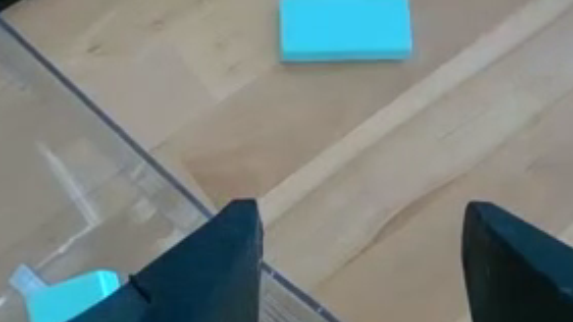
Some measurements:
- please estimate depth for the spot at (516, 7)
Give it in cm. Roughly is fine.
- 33 centimeters
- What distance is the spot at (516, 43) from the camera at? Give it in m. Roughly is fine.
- 0.32 meters
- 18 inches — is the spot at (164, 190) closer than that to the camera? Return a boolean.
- true
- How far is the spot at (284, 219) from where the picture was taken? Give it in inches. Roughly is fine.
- 12 inches
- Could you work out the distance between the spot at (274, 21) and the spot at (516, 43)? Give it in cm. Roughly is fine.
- 12 centimeters
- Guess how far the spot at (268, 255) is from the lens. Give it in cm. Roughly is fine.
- 29 centimeters
